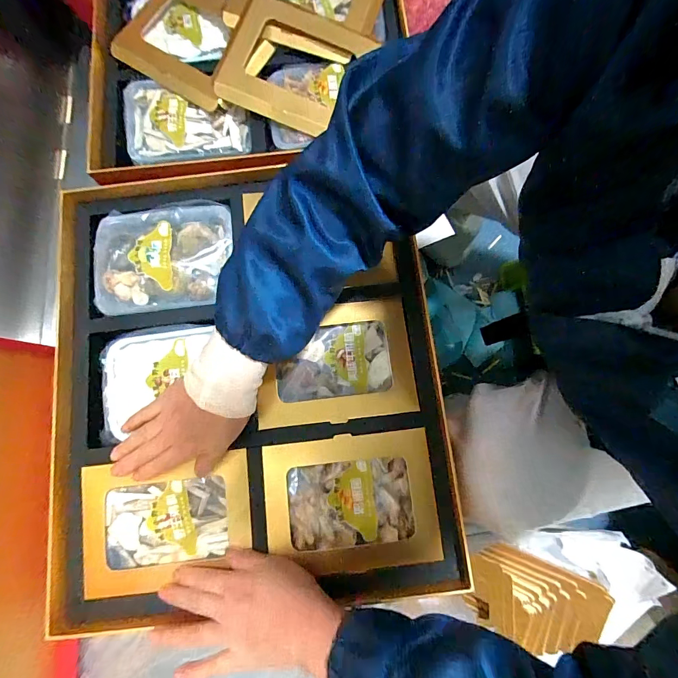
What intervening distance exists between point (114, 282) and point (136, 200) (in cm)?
10.9

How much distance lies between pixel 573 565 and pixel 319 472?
0.492m

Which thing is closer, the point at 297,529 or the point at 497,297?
the point at 297,529

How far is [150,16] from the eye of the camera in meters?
0.513

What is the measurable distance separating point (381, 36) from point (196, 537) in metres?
0.655

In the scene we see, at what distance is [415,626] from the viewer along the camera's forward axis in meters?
0.296

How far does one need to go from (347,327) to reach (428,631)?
286 millimetres

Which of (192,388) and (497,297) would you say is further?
(497,297)

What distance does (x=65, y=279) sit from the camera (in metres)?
0.424

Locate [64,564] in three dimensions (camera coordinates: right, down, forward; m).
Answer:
(-0.281, 0.231, 0.377)

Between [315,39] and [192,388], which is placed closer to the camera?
[192,388]

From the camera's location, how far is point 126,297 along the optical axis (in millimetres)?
441

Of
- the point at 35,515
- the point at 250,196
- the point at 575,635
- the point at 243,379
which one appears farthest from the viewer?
the point at 575,635

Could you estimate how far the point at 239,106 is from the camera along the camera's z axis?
471 millimetres

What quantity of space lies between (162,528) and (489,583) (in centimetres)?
57.3

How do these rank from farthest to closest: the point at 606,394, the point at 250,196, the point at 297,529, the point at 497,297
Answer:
the point at 497,297 > the point at 250,196 > the point at 297,529 > the point at 606,394

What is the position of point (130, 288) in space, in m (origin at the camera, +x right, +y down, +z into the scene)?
(-0.248, -0.060, 0.438)

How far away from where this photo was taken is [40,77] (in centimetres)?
59.8

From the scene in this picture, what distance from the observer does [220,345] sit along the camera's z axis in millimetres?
331

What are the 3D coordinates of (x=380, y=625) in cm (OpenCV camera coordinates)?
(3.4, 23.1, 29.7)

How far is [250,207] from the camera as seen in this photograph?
451mm

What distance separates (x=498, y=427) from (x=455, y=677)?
0.219 m

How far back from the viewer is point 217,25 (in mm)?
495
